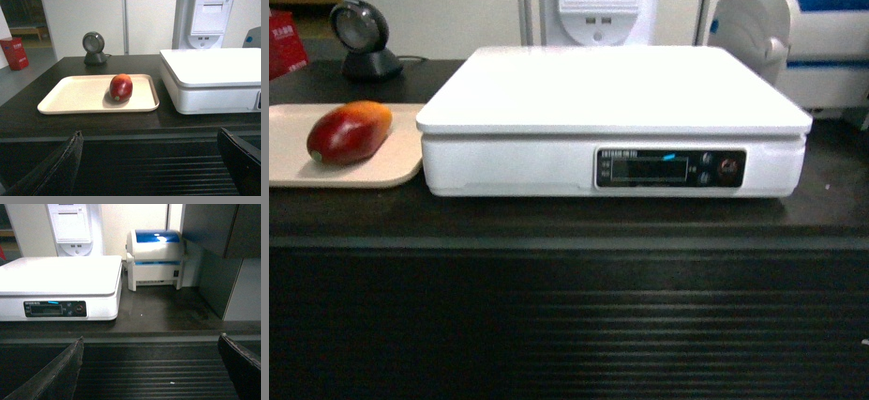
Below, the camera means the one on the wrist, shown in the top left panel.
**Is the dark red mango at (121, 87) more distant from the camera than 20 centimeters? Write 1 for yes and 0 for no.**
1

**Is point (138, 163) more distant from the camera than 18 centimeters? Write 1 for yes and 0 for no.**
1

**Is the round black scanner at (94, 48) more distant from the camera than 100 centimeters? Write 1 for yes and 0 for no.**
0

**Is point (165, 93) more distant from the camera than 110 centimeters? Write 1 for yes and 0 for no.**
0

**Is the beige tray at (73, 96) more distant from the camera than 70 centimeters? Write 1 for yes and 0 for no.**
0

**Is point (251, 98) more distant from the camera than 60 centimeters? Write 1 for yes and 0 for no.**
0

